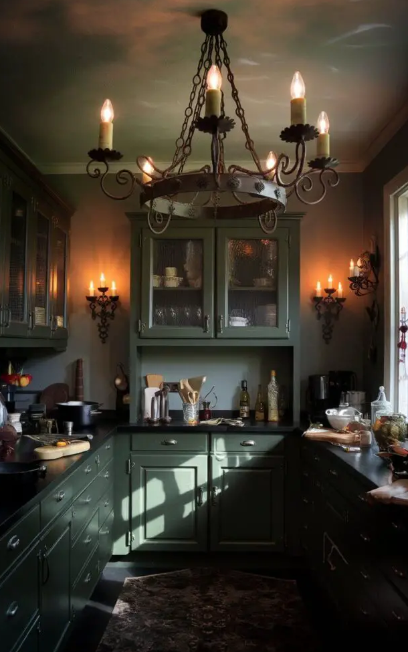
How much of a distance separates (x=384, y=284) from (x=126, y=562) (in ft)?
7.88

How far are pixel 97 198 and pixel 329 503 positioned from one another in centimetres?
266

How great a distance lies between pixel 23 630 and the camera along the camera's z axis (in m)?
1.70

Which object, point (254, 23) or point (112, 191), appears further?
point (112, 191)

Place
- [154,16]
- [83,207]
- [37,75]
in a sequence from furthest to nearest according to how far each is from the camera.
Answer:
1. [83,207]
2. [37,75]
3. [154,16]

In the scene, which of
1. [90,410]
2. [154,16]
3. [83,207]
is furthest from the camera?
[83,207]

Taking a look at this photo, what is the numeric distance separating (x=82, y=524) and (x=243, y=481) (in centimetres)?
116

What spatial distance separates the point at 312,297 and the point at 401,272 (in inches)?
29.5

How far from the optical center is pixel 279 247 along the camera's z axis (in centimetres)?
355

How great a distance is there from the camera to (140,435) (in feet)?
11.1

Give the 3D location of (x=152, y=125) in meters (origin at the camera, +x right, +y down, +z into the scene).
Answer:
(-0.31, -1.22, 3.23)

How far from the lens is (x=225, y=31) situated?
226 centimetres

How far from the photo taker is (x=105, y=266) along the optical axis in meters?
3.93

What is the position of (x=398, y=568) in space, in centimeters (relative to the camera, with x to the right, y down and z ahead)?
(63, 78, 171)

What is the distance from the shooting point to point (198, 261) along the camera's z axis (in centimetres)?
359

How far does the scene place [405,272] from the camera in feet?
10.6

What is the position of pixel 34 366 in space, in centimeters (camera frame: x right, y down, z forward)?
(-124, 30, 390)

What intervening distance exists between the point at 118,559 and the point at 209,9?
10.1 ft

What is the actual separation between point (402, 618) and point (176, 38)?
2376mm

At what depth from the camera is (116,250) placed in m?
3.94

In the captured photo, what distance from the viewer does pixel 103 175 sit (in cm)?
179

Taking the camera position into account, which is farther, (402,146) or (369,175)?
(369,175)

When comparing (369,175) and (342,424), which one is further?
(369,175)
